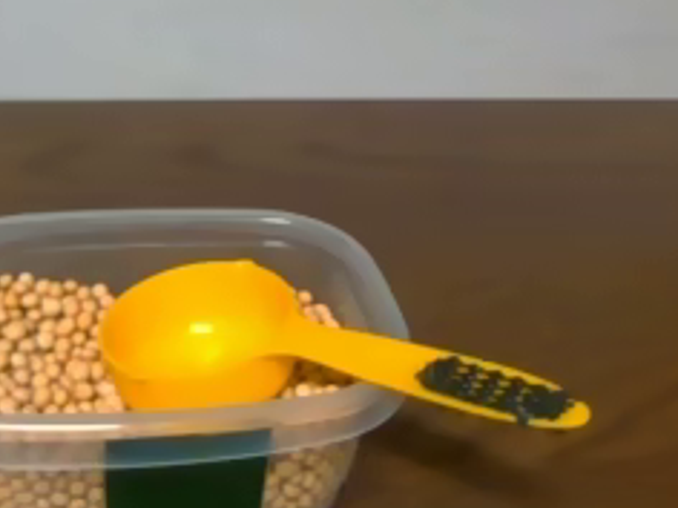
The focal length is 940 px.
Which of these two is further from the camera: pixel (257, 10), pixel (242, 497)?
pixel (257, 10)
If you stretched a string from pixel (257, 10) straight to pixel (214, 365), how long would it be (mm)?
about 360 mm
Q: distance between pixel (70, 357) and pixel (458, 130) (mm)?
about 375 mm
